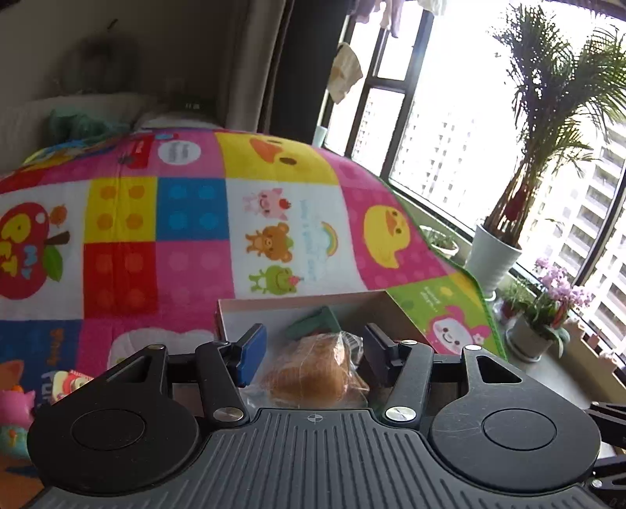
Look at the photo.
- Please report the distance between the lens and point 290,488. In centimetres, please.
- 4.1 centimetres
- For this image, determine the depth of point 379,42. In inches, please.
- 97.0 inches
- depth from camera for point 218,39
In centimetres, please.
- 88.4 centimetres
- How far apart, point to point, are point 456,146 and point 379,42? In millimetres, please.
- 1530 millimetres
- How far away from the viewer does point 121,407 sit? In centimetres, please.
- 5.5 centimetres
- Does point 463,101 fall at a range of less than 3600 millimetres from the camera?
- yes
